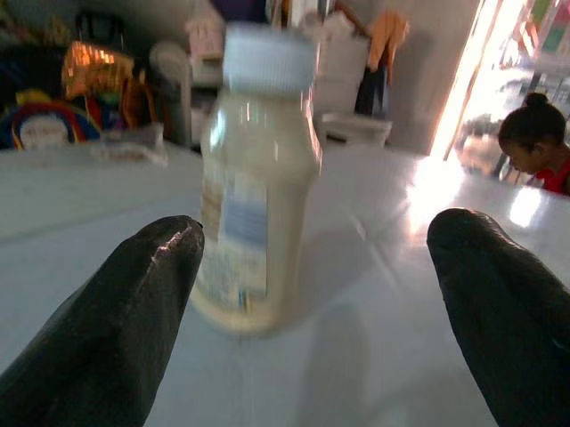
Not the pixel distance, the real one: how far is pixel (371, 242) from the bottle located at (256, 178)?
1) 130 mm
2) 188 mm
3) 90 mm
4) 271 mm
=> 2
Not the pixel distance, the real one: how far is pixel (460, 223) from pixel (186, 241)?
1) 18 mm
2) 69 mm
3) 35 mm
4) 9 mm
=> 2
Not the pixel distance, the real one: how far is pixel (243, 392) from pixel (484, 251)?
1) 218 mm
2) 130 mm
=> 2
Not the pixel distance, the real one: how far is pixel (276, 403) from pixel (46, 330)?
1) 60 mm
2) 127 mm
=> 2
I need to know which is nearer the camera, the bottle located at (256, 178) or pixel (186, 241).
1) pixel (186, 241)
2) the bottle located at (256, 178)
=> 1
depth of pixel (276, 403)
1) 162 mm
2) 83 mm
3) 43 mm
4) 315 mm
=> 1
